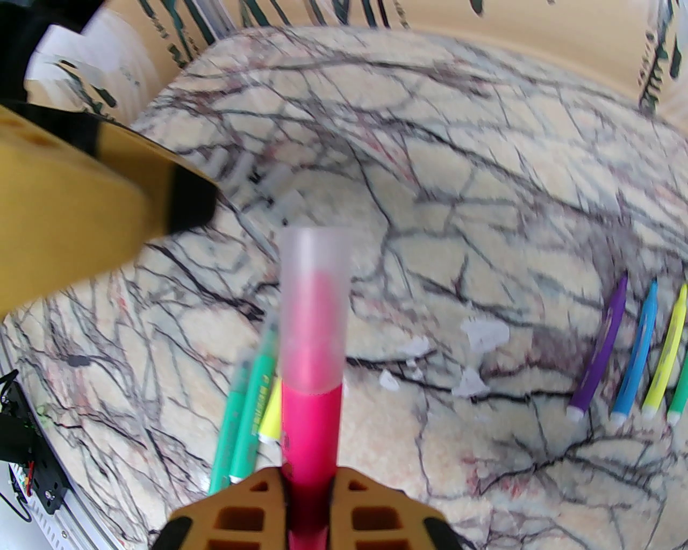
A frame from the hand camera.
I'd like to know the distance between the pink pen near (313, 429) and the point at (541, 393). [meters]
about 0.198 meters
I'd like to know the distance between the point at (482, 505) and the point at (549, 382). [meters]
about 0.093 meters
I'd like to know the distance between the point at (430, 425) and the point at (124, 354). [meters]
about 0.278 meters
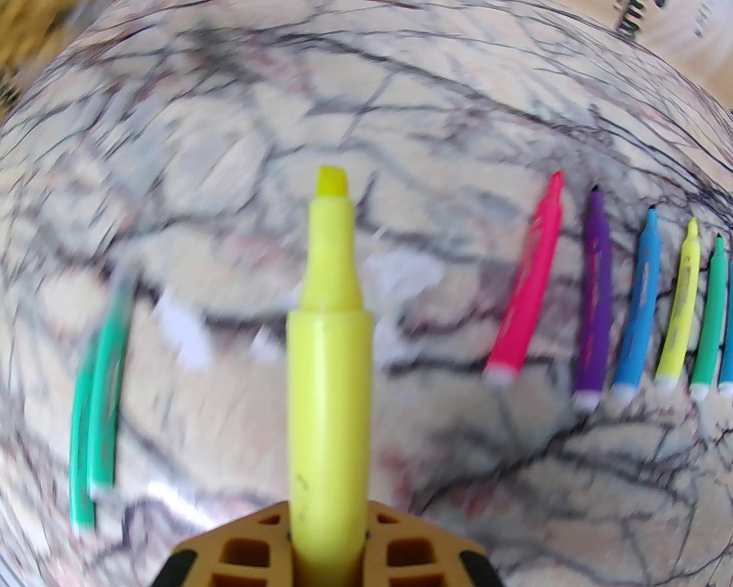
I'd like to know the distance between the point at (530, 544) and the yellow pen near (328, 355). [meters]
about 0.155 meters
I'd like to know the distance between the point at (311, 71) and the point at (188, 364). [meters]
about 0.209 meters
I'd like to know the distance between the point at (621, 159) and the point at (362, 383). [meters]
about 0.245 meters
